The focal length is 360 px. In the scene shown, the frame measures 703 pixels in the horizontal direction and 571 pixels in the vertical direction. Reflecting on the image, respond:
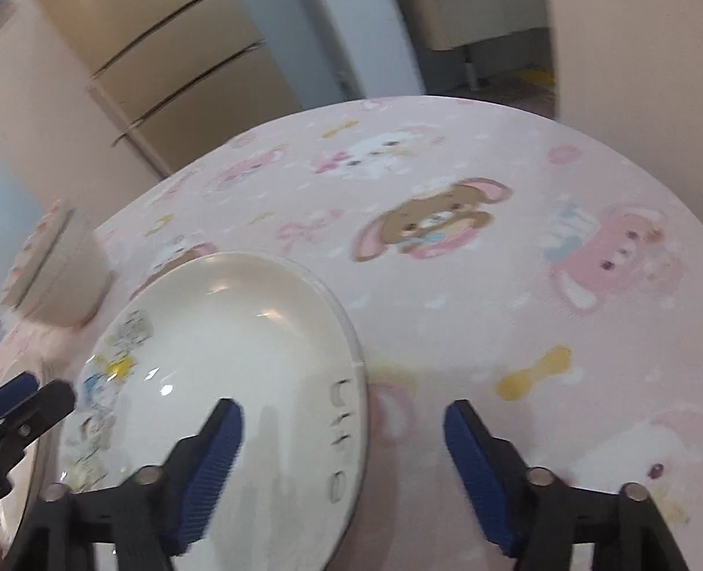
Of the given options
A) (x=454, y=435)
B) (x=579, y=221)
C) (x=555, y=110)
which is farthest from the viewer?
(x=555, y=110)

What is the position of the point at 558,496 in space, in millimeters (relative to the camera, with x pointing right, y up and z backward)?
(48, -47, -61)

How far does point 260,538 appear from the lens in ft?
0.387

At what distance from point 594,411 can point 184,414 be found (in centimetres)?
20.2

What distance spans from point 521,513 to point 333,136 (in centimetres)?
30.8

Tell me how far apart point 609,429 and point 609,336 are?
0.134 ft

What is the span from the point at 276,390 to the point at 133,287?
0.667 feet

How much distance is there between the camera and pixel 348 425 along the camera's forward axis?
119 millimetres

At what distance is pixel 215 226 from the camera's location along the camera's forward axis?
27.8 cm

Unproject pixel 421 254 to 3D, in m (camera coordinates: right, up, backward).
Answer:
(0.037, 0.017, -0.186)

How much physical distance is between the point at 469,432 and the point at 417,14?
4.836 feet

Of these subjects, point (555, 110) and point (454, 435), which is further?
point (555, 110)

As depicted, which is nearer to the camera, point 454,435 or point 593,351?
point 454,435

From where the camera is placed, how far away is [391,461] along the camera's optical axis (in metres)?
0.129

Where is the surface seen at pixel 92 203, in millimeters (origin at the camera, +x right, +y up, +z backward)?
(-1355, 461, -1486)

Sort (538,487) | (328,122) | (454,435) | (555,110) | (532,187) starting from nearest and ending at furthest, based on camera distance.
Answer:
(538,487) → (454,435) → (532,187) → (328,122) → (555,110)

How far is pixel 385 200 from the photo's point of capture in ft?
0.728

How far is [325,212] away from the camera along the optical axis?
23.5cm

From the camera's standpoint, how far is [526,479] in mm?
69

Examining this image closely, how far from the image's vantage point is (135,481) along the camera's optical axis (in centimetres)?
6.2

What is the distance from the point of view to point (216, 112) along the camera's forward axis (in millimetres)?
1037

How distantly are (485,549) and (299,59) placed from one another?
179.1 centimetres

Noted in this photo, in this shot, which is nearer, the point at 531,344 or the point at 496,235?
the point at 531,344
